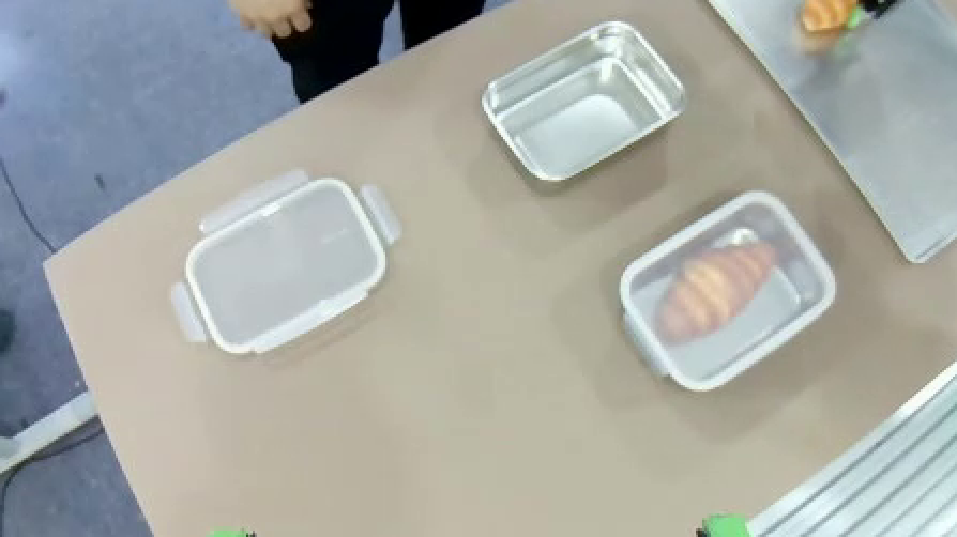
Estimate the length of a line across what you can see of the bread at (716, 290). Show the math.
Actual size ≈ 6.9 cm
Opposite edges: (686, 261), (738, 312)
Size in the image = √((738 − 686)² + (312 − 261)²) = 73 px
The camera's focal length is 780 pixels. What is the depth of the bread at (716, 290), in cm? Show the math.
Distance from the camera = focal length × actual size / size in the image = 780 × 6.9 / 73 = 73.7 cm
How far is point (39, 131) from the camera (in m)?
1.804
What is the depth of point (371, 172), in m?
0.775
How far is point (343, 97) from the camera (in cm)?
79.6
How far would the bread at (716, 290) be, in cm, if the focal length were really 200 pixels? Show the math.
Distance from the camera = focal length × actual size / size in the image = 200 × 6.9 / 73 = 18.9 cm
